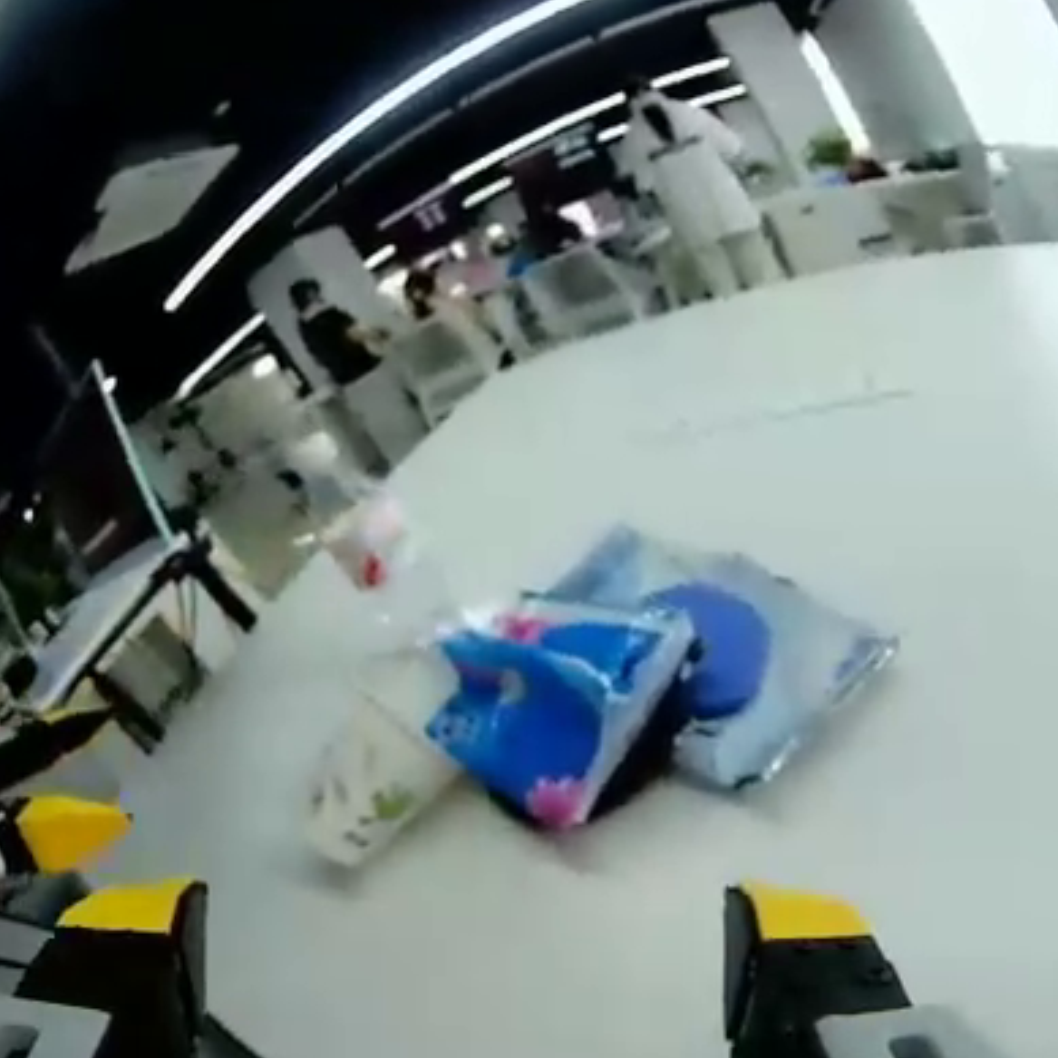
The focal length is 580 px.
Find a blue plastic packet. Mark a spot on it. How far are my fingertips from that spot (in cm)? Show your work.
Where the fingertips would meet: at (500, 849), depth ~ 12.8 cm
Blue plastic packet: at (567, 684), depth ~ 25.7 cm
Ahead = object depth - fingertip depth = 25.7 - 12.8 = 12.9 cm
Right of the fingertips ~ 4.1 cm
Down from the fingertips ~ -2.4 cm
Distance = sqrt(ahead**2 + right**2 + down**2) = sqrt(12.9**2 + 4.1**2 + (-2.4)**2) = 13.7 cm
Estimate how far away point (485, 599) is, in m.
0.460
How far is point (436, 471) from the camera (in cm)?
81.3
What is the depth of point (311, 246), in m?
4.097
